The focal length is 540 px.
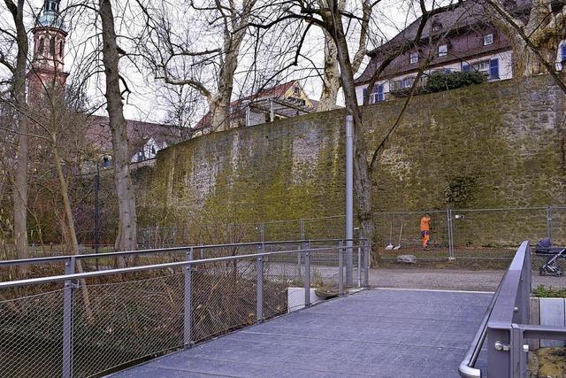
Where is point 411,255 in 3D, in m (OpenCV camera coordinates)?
(3.70, 1.91, 15.66)

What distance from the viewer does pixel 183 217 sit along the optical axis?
26141 millimetres

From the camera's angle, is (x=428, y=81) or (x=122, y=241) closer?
(x=122, y=241)

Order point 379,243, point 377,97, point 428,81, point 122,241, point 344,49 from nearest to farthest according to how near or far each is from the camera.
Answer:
point 122,241
point 344,49
point 379,243
point 428,81
point 377,97

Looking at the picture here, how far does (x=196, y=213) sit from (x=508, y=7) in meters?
15.4

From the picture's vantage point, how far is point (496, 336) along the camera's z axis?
5.85 ft

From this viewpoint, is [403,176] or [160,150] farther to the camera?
[160,150]

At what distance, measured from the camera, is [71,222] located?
29.0 ft

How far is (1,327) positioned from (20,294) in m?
1.96

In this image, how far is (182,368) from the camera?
4.41 meters

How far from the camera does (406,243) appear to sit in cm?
1814

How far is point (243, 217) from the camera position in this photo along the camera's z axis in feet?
75.7

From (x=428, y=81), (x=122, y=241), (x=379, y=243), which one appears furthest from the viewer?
(x=428, y=81)

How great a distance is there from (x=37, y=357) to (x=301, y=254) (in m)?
3.88

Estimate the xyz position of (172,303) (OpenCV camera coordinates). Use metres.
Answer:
(-1.13, 1.17, 5.59)

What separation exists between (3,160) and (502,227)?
1369 centimetres

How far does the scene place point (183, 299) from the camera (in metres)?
5.48

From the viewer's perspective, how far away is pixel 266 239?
867 inches

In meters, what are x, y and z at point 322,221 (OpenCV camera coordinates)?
(1.48, 1.23, 20.48)

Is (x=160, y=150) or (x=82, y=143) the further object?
(x=160, y=150)

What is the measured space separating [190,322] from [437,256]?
11714mm

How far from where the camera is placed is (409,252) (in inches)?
655

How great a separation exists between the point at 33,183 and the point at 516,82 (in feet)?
48.3
